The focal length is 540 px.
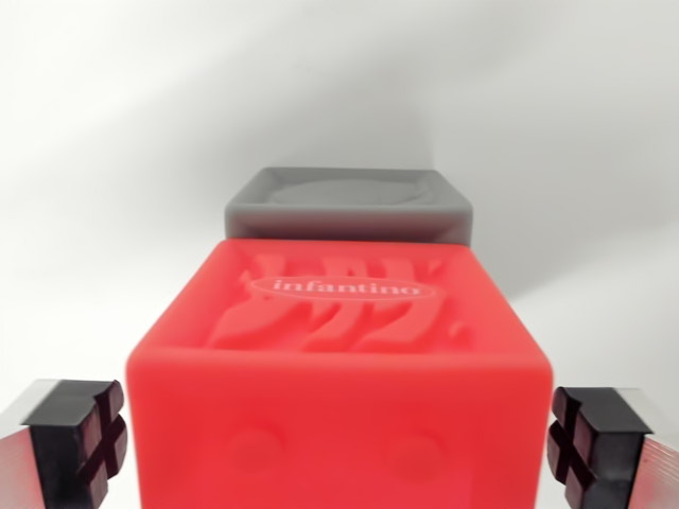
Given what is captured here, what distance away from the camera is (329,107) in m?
0.160

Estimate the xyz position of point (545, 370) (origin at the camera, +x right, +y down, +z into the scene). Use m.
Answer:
(0.026, 0.015, 0.070)

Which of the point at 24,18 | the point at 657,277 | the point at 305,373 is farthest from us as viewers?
the point at 657,277

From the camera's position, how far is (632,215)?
0.168m

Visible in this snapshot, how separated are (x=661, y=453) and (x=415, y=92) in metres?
0.110

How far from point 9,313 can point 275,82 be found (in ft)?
0.388

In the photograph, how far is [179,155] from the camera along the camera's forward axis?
0.164 meters

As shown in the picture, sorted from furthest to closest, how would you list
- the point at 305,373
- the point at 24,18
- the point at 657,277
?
the point at 657,277 > the point at 24,18 > the point at 305,373

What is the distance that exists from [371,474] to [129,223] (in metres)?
0.127

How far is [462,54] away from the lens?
6.09 inches

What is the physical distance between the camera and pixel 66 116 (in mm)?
161

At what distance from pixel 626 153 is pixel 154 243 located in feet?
0.487

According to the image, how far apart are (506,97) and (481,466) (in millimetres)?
116

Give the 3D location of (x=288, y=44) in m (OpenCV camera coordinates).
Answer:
(-0.017, -0.061, 0.155)

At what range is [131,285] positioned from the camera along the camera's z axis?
178 mm

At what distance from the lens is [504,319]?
83mm

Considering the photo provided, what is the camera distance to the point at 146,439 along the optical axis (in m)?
0.072

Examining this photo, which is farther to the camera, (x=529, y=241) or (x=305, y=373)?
(x=529, y=241)

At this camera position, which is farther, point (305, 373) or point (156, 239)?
point (156, 239)

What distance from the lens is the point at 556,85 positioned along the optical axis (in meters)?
0.157

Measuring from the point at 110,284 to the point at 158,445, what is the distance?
0.390 feet

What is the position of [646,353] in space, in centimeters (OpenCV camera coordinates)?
(10.0, 3.3, 18.2)

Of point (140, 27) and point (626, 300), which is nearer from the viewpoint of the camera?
point (140, 27)
